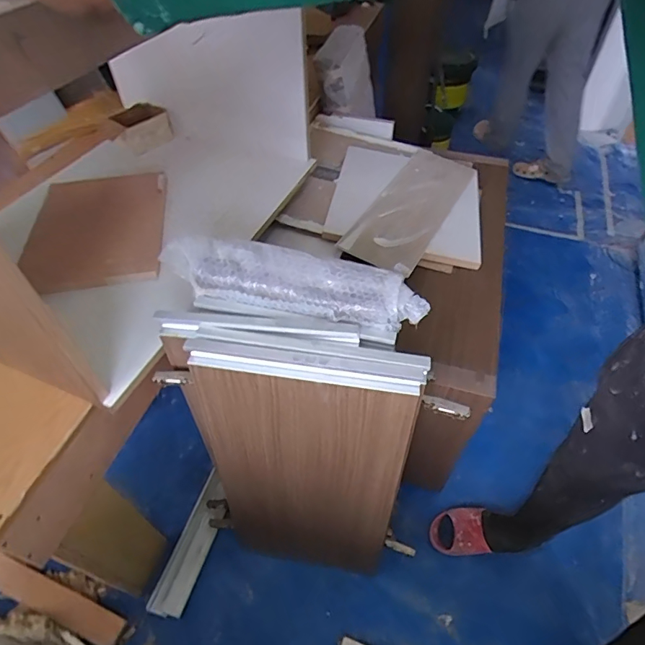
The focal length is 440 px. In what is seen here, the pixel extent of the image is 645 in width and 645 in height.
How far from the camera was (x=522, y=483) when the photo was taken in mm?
1233

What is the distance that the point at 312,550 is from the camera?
3.540 feet

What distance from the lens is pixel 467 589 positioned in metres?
1.09

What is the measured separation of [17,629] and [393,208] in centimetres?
130.7

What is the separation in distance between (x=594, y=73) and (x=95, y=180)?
2.49 m

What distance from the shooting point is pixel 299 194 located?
1.18 metres

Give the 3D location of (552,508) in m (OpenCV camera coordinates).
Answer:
(0.491, 0.397, 0.944)

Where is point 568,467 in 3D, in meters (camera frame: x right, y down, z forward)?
(0.461, 0.271, 0.829)

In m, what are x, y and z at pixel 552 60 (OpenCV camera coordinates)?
(1.014, -1.157, 1.952)

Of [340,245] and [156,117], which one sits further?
[156,117]

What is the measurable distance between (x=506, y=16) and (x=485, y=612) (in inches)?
85.26

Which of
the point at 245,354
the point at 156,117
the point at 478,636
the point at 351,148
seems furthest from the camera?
the point at 351,148

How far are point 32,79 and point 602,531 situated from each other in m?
1.47

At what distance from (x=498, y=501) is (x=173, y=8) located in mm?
1280

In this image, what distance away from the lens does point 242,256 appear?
2.314 feet

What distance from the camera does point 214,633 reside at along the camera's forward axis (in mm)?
1030

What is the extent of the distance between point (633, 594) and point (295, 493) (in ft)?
2.94

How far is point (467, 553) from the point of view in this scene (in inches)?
43.29

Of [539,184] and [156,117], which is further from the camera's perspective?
[539,184]

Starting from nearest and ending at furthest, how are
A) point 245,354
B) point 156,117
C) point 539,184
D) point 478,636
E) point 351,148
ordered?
point 245,354 → point 478,636 → point 156,117 → point 351,148 → point 539,184

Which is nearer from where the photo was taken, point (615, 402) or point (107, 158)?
point (615, 402)

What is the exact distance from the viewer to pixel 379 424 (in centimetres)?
68.7

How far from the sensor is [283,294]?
2.197 ft
